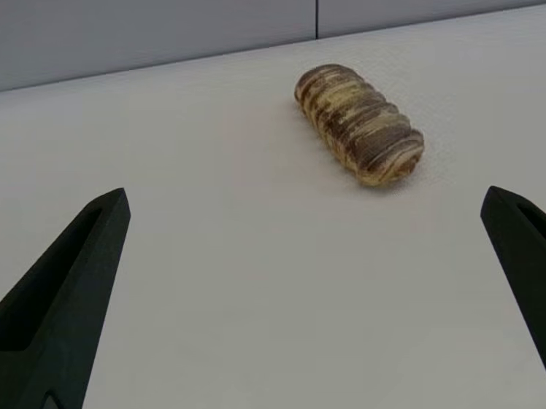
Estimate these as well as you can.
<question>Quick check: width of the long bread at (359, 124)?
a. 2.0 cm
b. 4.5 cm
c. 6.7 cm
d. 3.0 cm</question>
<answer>c</answer>
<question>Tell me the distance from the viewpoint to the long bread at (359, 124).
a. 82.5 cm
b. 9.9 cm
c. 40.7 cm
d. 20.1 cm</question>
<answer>c</answer>
